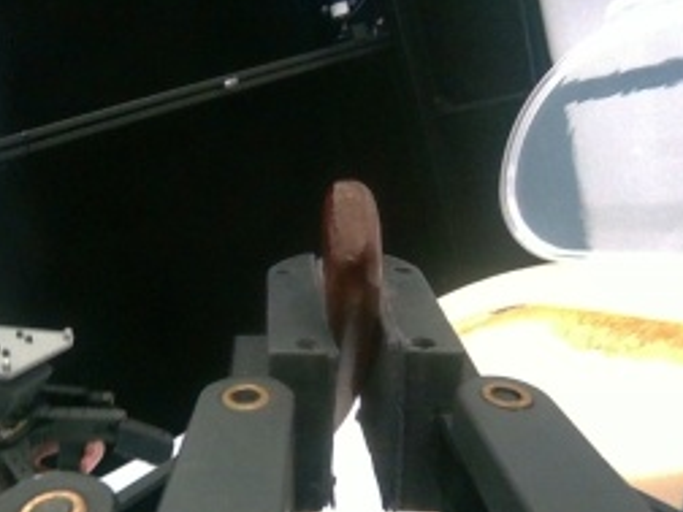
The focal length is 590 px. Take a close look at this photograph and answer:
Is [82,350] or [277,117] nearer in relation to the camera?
[82,350]

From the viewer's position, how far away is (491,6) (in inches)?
57.18

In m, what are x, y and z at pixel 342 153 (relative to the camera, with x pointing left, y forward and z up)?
(0.000, 1.492, 0.258)

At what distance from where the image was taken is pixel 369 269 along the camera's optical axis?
0.086 m

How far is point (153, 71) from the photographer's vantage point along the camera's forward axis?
1186 mm

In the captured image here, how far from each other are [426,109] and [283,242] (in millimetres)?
528

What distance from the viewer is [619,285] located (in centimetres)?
32.3

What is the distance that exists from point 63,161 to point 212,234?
13.83 inches

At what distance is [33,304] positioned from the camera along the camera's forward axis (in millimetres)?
1100

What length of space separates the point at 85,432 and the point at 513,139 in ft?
1.090

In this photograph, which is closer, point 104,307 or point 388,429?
point 388,429

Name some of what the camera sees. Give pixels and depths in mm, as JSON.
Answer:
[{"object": "rice container", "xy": [659, 353], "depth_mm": 299}, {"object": "spoon handle", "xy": [345, 237], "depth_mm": 86}]

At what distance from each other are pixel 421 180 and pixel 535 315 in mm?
1320

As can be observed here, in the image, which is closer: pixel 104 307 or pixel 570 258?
pixel 570 258

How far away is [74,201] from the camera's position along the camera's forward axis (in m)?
1.122

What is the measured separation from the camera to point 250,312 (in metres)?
1.389

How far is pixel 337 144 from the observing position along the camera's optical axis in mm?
1480

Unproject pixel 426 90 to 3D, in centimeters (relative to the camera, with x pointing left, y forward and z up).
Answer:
(-21.9, 157.7, 43.1)
